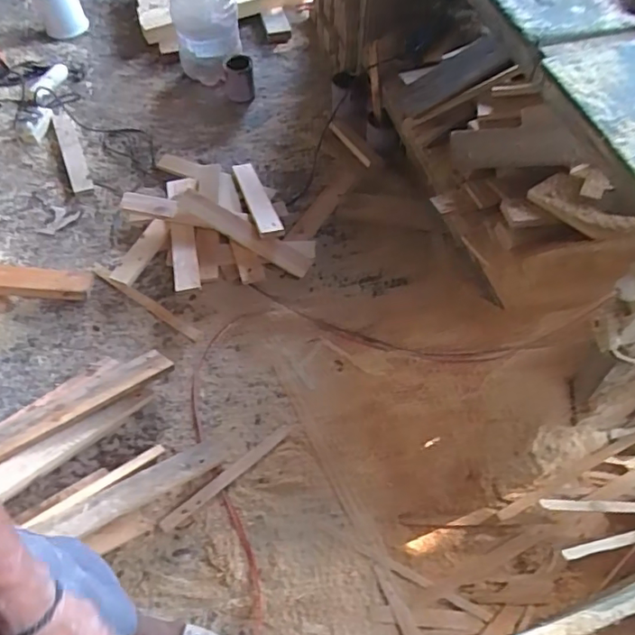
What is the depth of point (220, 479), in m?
1.289
